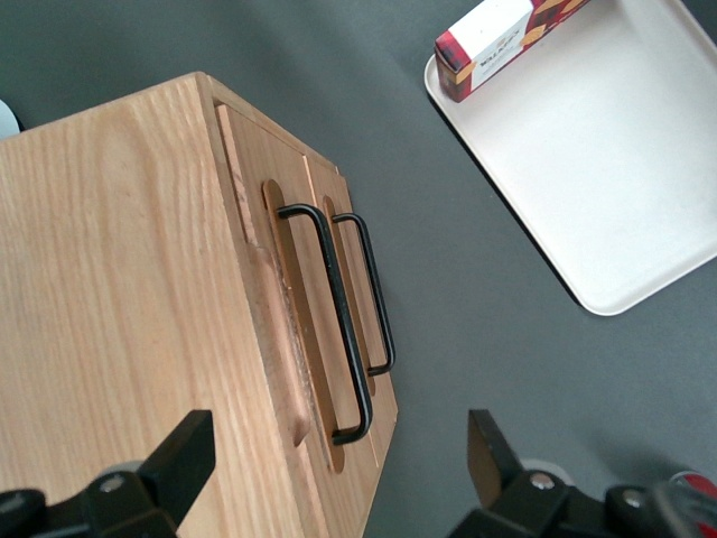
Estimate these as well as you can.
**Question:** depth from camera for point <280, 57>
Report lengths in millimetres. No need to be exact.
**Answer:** 572 millimetres

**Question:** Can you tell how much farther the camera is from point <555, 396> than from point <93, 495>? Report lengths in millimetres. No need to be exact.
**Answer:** 446 millimetres

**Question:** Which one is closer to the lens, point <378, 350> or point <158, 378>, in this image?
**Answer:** point <158, 378>

